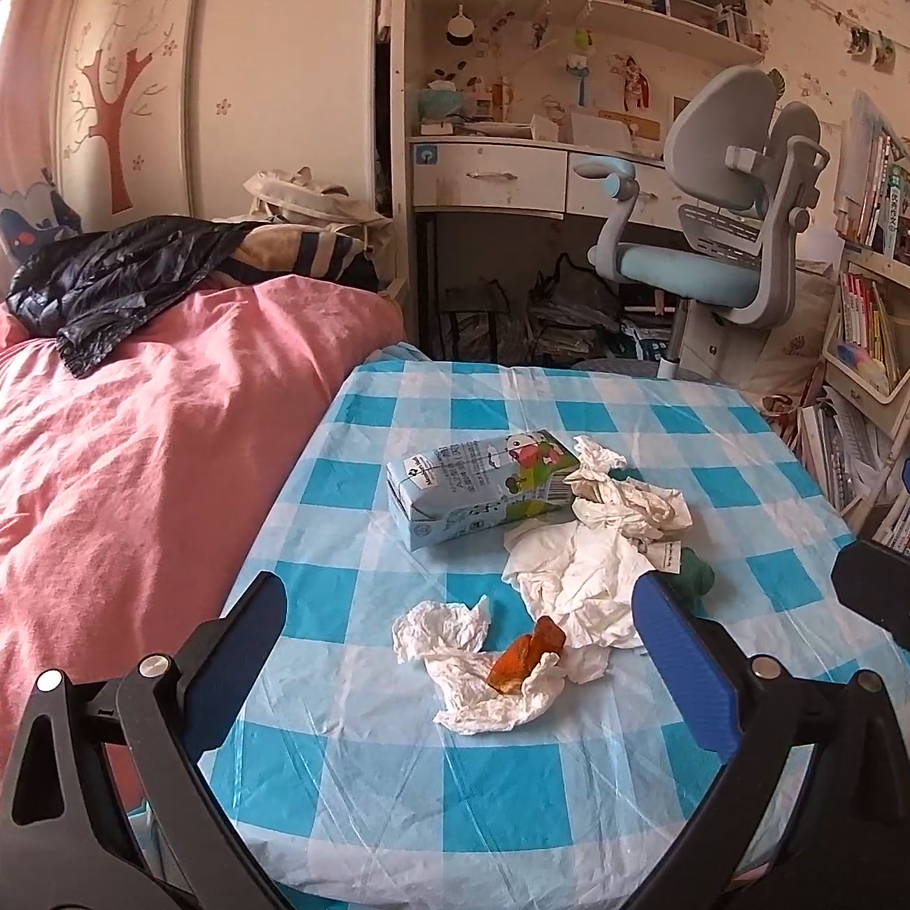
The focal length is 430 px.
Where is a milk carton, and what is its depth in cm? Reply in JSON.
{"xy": [481, 484], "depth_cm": 26.9}
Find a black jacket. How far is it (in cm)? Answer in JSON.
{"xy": [117, 279], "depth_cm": 52.8}
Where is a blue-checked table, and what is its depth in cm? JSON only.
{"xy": [473, 811], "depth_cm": 13.9}
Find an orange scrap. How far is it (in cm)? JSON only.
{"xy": [526, 654], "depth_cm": 19.1}
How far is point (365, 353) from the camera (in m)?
0.56
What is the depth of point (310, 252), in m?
0.65
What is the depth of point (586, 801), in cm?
14.0
